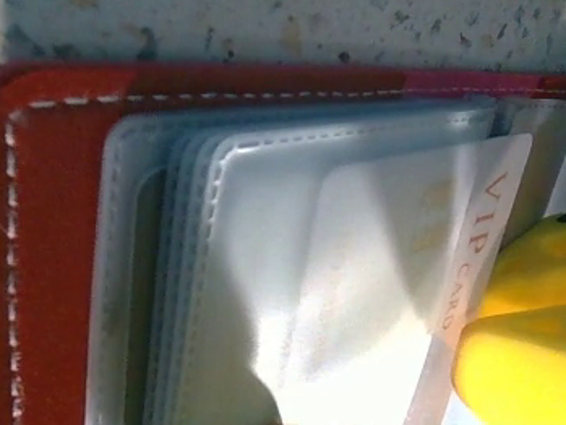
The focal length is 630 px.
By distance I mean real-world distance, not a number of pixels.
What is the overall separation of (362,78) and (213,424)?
1.90 inches

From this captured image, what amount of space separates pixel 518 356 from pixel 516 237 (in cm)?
3.9

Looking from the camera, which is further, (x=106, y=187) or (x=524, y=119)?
(x=524, y=119)

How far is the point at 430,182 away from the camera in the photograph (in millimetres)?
89

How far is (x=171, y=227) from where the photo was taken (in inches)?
2.56

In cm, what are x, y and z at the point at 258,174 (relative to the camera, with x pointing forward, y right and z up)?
(6.5, -0.2, 0.4)

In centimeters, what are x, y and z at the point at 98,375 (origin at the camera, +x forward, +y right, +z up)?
(6.9, -2.0, -1.8)

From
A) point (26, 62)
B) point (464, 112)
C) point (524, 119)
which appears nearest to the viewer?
point (26, 62)

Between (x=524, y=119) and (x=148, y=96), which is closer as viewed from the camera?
(x=148, y=96)

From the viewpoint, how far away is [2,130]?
0.174ft

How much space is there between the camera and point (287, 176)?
2.69 inches

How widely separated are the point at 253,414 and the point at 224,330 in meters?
0.017

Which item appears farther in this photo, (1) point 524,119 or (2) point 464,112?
(1) point 524,119

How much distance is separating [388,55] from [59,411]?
6.3 cm

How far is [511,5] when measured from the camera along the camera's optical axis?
4.15 inches

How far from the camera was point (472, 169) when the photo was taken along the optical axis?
97 mm

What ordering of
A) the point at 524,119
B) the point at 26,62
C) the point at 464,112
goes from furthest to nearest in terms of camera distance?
the point at 524,119
the point at 464,112
the point at 26,62

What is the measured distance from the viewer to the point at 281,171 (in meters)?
0.067

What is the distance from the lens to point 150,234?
2.58 inches

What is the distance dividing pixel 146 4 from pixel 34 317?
0.106 feet

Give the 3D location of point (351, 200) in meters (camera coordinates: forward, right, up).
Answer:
(0.078, 0.008, 0.001)

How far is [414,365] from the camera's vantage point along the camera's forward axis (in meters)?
0.110

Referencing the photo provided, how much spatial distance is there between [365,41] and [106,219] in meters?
0.044
